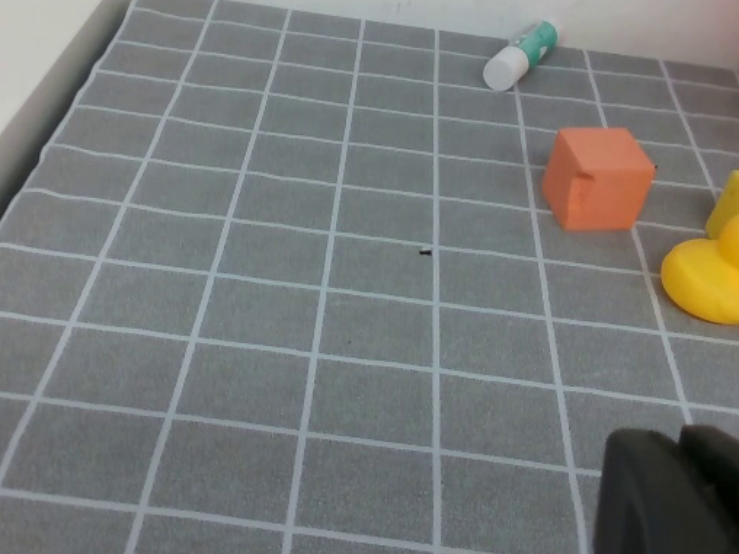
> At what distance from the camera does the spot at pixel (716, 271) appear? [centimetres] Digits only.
38.2
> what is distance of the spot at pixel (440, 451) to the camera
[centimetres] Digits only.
31.8
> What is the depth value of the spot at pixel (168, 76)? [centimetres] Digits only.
49.7
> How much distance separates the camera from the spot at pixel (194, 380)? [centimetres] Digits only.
32.9
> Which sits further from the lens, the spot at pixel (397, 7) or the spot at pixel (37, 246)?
spot at pixel (397, 7)
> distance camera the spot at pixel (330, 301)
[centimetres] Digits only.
37.1
